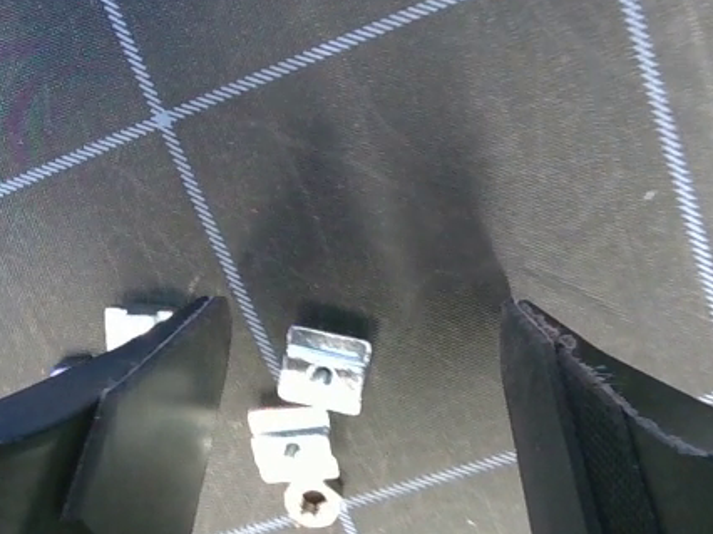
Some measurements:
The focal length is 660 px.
How long would a straight line from the surface at (446, 87) to the surface at (243, 270) be? Report lengths in cm.
Answer:
6.4 centimeters
Give the 3D distance separating the surface at (564, 223) and the surface at (509, 270). Report lengths in cm.
Answer:
1.6 centimeters
What's the distance from my viewpoint to the surface at (436, 315)? Report lengths in cm.
Answer:
15.7 centimeters
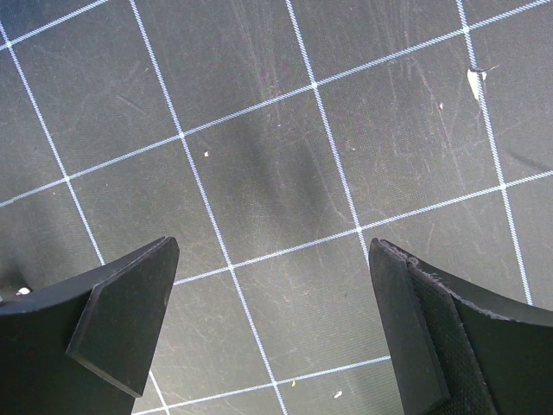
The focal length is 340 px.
How long would a straight line from the surface at (235, 212) to the surface at (180, 90) be? Report lengths in cm.
Answer:
9.9 centimeters
Give the 3D distance separating the surface at (333, 264) and the surface at (377, 250). Report lengths in cm.
Answer:
12.3 centimeters
What's the distance from my viewpoint to the surface at (377, 250)? Report lengths in cm.
Answer:
14.0 centimeters
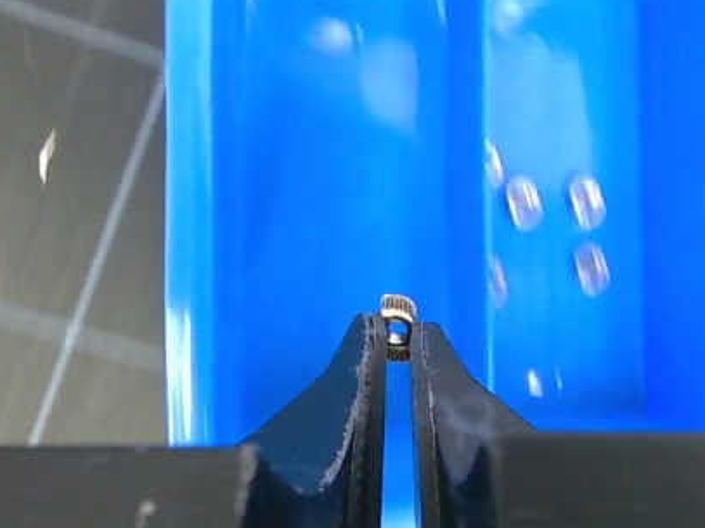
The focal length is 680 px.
How long would a straight line from the surface at (271, 165) to the surface at (409, 324) be? Report lengths in cm.
Answer:
13.3 centimeters
Give the 3D distance separating the surface at (676, 108) and the surface at (201, 336). Report lengths in cm.
Answer:
19.0 centimeters
What's the distance from my viewpoint to the surface at (676, 108)? Report lengths in cm.
Answer:
24.5 centimeters
